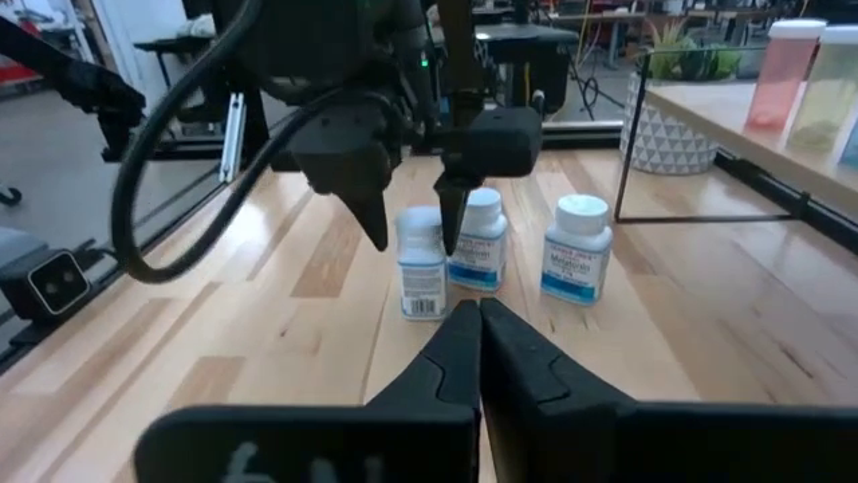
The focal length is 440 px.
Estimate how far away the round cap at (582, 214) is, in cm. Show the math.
Actual size: about 3.8 cm
Edges: (555, 214), (606, 214)
Size in the image = 606 - 555 = 51 px
Distance from the camera = focal length * actual size / size in the image = 440 * 3.8 / 51 = 32.8 cm
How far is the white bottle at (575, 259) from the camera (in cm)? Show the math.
Actual size: about 9.0 cm
Edges: (569, 301), (585, 195)
Size in the image = sqrt((585 - 569)^2 + (301 - 195)^2) = 107 px
Distance from the camera = focal length * actual size / size in the image = 440 * 9.0 / 107 = 37.0 cm
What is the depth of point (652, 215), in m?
0.509
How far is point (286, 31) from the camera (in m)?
0.173
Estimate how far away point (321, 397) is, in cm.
29.0
